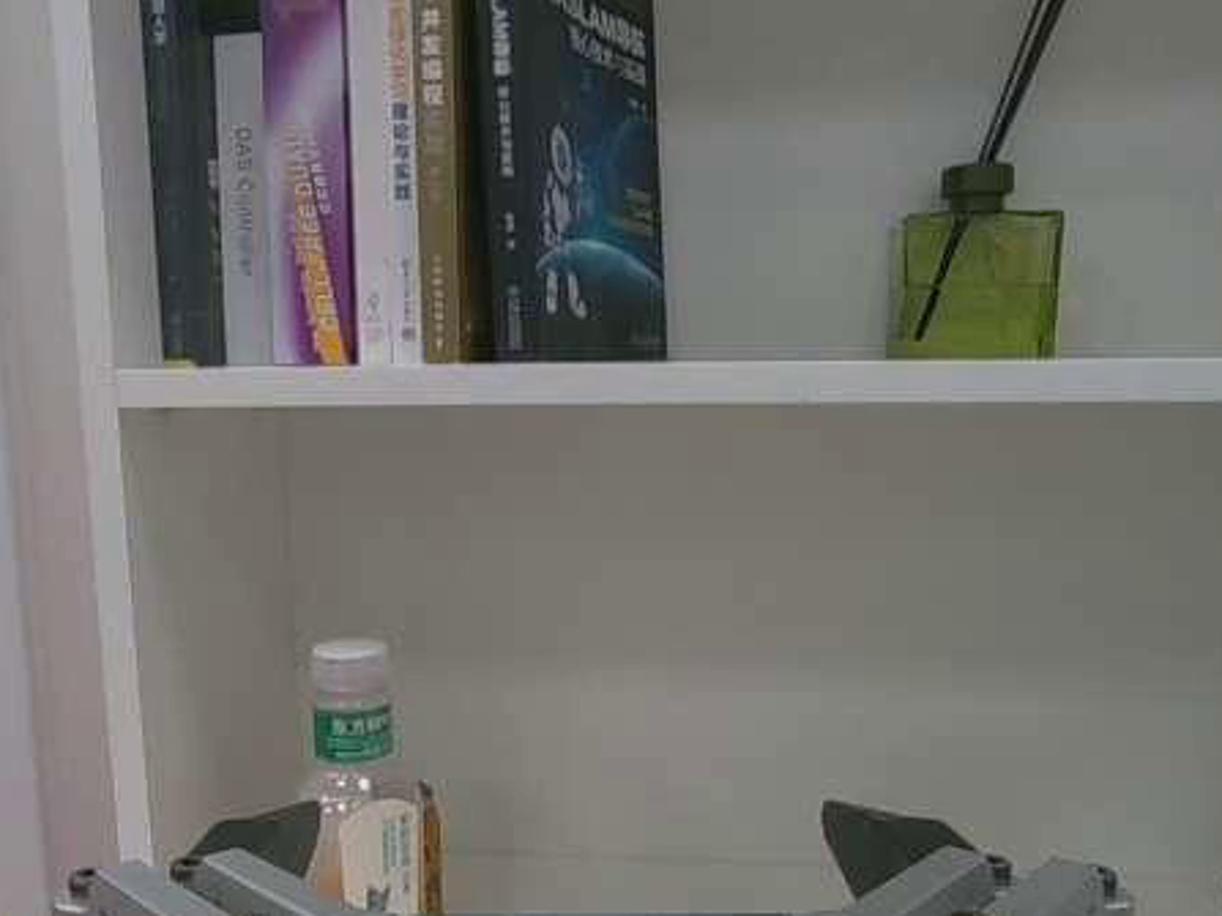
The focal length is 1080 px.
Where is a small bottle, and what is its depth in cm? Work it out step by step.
Location: (980, 299)
Endpoints: (903, 257), (1059, 268)
Apparent size = sqrt((1059 - 903)**2 + (268 - 257)**2) = 156 px
Actual size ~ 8.9 cm
Distance = focal length * actual size / apparent size = 1080 * 8.9 / 156 = 61.6 cm
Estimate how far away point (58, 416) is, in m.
0.767
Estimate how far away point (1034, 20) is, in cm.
63.3
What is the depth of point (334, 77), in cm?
53.0
